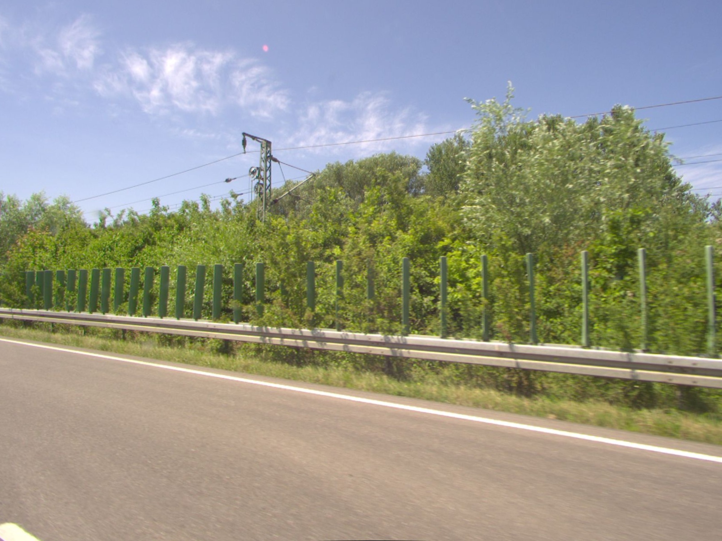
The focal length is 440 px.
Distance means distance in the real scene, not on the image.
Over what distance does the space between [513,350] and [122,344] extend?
8.78 meters

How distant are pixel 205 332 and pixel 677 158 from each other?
10.1 m

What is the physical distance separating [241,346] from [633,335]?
282 inches

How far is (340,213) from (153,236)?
299 inches

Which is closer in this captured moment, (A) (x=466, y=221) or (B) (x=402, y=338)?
(B) (x=402, y=338)

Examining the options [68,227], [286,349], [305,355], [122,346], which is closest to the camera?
[305,355]

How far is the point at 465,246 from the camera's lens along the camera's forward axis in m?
10.3

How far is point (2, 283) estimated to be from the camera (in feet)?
49.0

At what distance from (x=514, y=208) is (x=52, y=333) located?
12914mm

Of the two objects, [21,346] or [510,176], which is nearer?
[510,176]

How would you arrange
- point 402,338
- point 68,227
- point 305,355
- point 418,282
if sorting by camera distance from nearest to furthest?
point 402,338, point 305,355, point 418,282, point 68,227

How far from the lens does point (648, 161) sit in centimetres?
823

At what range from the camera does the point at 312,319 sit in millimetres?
7864

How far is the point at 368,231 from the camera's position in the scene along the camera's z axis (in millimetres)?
11056

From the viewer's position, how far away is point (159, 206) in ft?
55.4

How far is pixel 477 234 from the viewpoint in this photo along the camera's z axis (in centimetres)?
898

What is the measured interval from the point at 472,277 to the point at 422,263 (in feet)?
3.81

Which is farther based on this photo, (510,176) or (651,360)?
(510,176)

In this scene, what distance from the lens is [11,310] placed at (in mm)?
15061

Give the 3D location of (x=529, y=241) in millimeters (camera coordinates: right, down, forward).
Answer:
(3708, -611, 9648)

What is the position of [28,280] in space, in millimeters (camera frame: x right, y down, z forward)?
(-11023, 310, 14985)

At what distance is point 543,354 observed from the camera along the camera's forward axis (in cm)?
558

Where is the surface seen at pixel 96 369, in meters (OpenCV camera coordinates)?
(-4.71, 1.70, 8.00)
